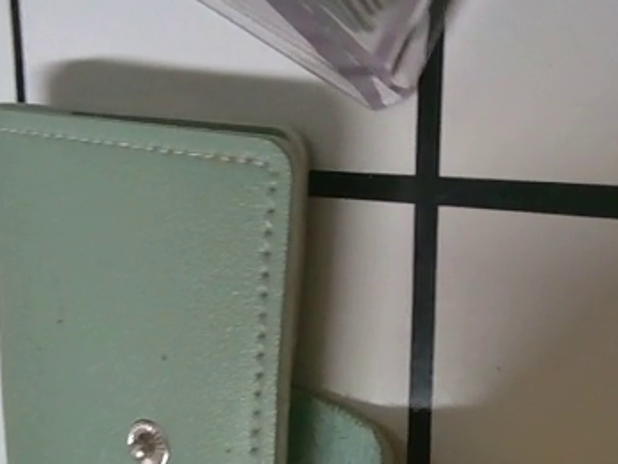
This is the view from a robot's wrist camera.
3 in — is the spot at pixel (243, 157) closer than that to the camera? -> No
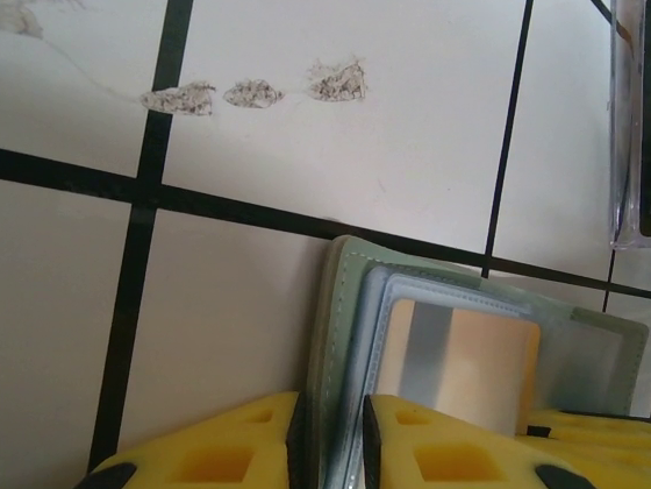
1 in — is the spot at pixel (393, 434) closer than that to the camera? -> No
